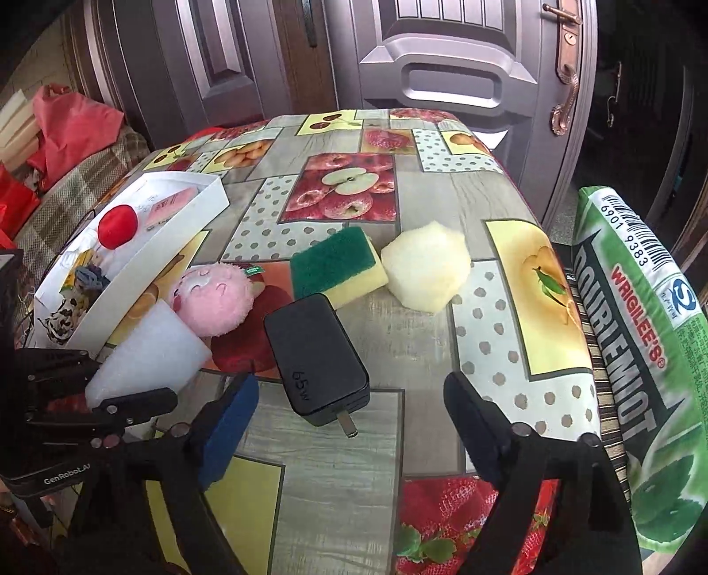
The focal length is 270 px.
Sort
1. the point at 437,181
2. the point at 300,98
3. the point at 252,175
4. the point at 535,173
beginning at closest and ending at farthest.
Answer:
the point at 437,181
the point at 252,175
the point at 300,98
the point at 535,173

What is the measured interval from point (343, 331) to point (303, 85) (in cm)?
67.7

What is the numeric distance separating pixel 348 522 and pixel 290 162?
0.41 meters

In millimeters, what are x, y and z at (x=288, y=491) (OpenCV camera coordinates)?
(-36, 111, 126)

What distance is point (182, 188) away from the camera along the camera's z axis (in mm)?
322

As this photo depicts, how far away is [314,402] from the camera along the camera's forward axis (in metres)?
0.12

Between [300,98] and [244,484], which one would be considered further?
[300,98]

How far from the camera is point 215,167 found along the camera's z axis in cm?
39.2

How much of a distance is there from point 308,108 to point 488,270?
63.8 cm

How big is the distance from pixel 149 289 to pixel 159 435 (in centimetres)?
15.7

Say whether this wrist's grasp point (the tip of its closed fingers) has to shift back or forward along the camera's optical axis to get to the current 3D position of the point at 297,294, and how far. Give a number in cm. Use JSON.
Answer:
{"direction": "forward", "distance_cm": 4.6}

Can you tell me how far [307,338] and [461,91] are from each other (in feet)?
2.68

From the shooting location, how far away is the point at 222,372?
17.4 centimetres

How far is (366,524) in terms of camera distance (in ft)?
0.37

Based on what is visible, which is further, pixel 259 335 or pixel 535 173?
pixel 535 173

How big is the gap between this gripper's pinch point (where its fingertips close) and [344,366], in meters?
0.007

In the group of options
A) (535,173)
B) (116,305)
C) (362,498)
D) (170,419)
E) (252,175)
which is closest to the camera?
(362,498)

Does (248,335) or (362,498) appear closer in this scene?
(362,498)

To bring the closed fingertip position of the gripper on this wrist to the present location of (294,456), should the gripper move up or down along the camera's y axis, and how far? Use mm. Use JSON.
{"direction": "down", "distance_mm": 56}

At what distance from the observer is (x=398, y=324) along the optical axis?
188 mm

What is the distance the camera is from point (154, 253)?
224 millimetres

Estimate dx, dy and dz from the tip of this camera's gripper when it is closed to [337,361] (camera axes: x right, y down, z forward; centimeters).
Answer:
(-0.8, -0.5, 0.6)

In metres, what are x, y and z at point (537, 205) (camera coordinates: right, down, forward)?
(0.686, -0.346, 0.787)

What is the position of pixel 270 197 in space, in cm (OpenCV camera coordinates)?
(-9.7, -12.2, 30.1)

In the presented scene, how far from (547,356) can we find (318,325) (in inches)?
6.11

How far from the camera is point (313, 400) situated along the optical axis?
12.5 cm

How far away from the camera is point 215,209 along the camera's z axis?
11.14 inches
